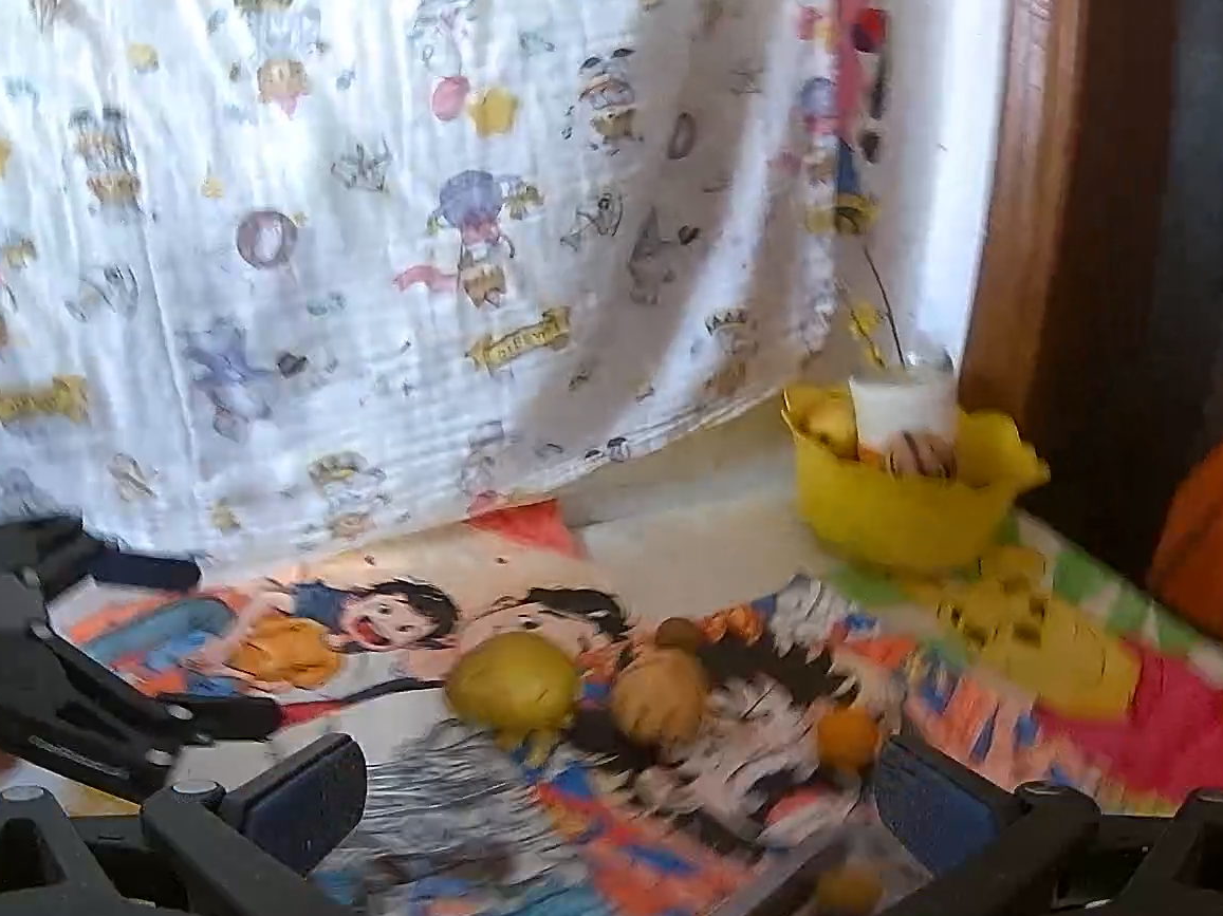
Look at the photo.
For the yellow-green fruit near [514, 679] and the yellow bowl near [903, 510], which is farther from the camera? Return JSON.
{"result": "yellow bowl"}
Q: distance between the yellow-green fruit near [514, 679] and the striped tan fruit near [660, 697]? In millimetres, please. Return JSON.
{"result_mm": 75}
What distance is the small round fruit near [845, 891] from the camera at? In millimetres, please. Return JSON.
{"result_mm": 317}
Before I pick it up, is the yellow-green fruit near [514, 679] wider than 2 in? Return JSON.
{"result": true}
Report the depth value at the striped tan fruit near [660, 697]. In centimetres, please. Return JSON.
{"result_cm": 40.1}
